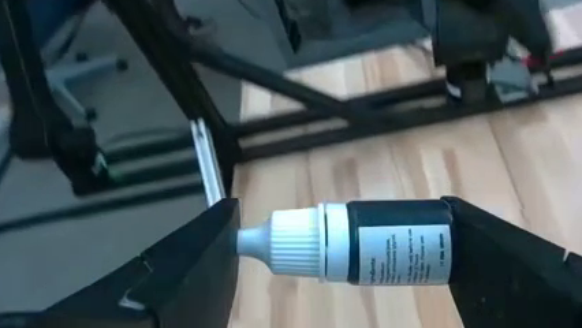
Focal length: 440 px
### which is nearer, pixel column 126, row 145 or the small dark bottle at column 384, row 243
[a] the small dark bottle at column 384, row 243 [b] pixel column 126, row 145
a

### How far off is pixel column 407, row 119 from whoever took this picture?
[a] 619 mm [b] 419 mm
a

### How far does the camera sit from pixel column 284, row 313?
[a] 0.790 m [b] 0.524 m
b

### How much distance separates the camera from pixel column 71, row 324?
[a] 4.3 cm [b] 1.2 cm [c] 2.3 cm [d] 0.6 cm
a

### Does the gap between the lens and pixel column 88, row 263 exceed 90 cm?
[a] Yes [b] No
a

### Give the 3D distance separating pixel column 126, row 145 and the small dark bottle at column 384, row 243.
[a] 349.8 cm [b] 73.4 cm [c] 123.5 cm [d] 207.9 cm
b

